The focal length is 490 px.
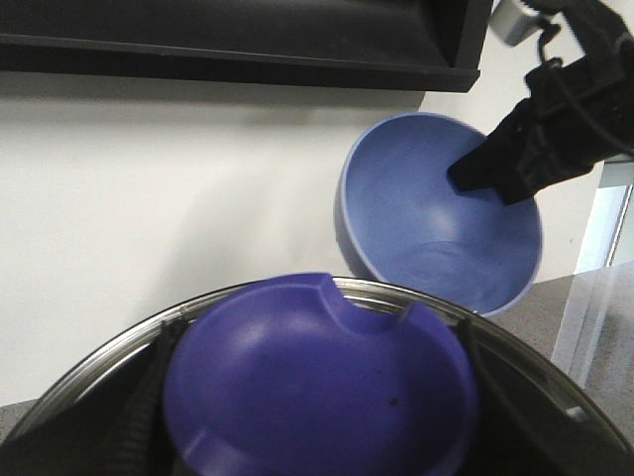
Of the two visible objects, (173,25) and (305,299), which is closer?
(305,299)

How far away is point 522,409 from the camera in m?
0.084

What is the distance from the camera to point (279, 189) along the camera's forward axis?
1.675ft

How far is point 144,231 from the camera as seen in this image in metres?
0.457

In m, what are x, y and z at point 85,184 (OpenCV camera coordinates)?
(-0.198, -0.028, 0.419)

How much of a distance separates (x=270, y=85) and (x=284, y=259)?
18.7 cm

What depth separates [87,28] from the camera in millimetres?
330

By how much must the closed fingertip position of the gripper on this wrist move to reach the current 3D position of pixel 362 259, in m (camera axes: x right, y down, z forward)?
(0.027, -0.009, 0.171)

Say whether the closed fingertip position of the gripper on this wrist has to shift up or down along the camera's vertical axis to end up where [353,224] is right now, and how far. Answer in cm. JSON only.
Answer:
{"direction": "up", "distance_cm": 2.9}

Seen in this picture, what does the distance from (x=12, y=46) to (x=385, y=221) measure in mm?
267

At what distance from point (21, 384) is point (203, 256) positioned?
19.8cm

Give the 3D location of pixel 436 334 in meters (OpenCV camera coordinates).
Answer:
(0.024, 0.023, 0.097)

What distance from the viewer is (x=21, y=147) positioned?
0.387m

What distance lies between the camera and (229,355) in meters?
0.096

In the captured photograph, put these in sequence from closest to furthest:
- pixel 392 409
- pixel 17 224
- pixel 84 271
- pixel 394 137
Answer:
pixel 392 409, pixel 394 137, pixel 17 224, pixel 84 271

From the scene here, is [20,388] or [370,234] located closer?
[370,234]

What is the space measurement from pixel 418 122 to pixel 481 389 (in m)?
0.261

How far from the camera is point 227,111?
1.505ft

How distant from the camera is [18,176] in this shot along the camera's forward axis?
0.393 meters

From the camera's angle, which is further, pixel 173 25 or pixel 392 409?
pixel 173 25

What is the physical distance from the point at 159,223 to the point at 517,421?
1.380ft

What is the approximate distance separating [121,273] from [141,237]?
0.039 m

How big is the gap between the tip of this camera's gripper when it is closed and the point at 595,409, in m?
0.077

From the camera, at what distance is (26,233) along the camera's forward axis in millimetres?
410

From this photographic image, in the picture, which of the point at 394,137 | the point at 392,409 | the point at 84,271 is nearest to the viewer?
the point at 392,409

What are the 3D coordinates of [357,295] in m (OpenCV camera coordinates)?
(0.015, 0.029, 0.184)

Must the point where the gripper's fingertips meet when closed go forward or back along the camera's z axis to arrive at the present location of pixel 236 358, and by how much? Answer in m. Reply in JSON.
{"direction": "back", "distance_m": 0.020}
